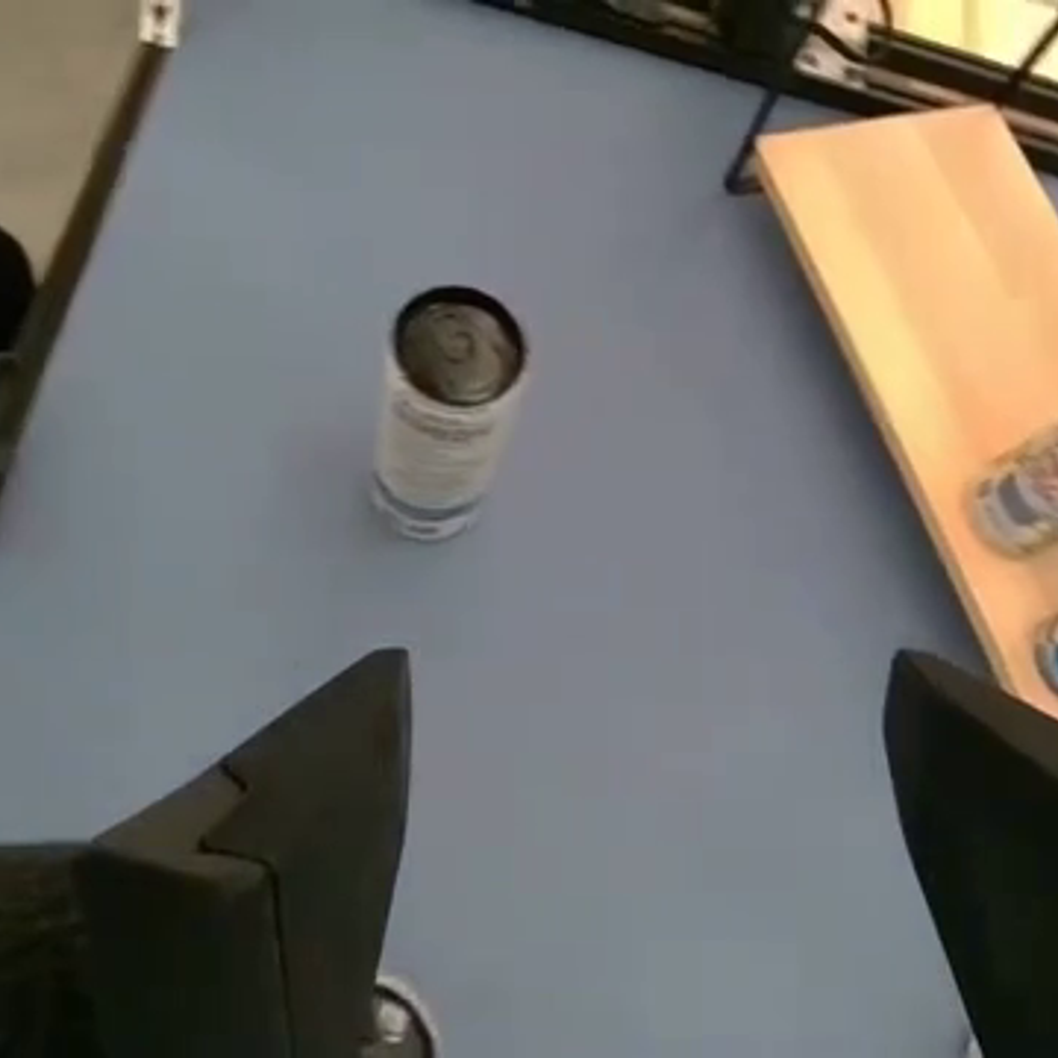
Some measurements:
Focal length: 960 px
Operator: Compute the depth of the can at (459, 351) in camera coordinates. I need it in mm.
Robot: Approximately 372 millimeters.
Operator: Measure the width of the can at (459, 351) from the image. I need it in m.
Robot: Somewhere near 0.052 meters.
